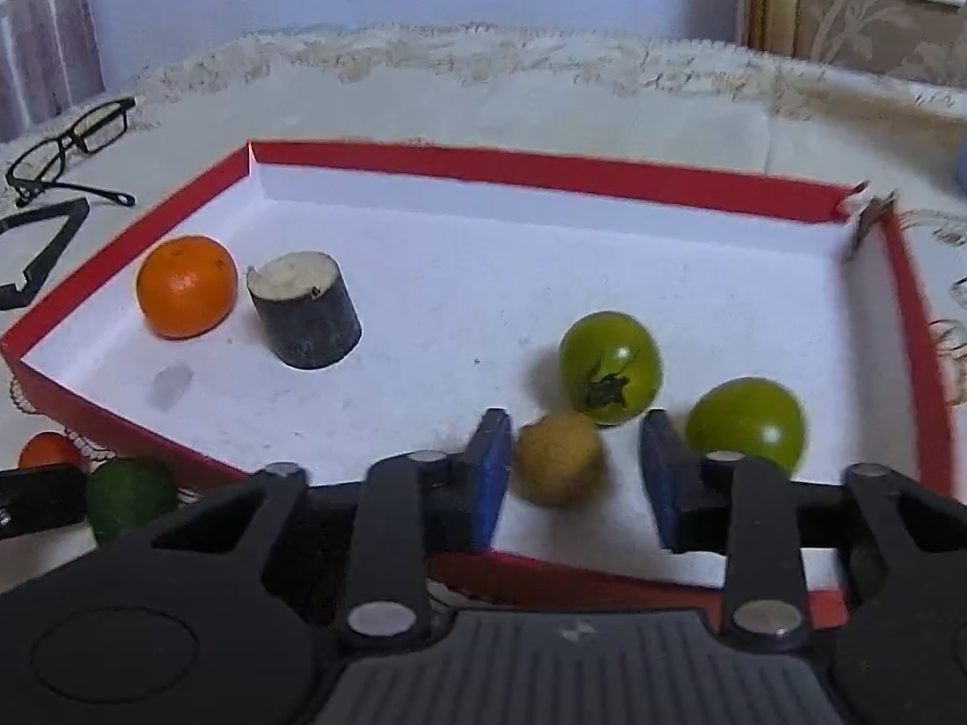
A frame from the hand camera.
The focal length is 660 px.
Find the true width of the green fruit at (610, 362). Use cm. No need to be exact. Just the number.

3

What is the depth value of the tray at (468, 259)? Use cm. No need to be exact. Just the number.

28

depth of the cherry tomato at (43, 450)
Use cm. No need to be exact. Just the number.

15

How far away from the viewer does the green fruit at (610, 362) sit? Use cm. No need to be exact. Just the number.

18

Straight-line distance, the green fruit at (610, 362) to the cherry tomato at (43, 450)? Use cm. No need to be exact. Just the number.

19

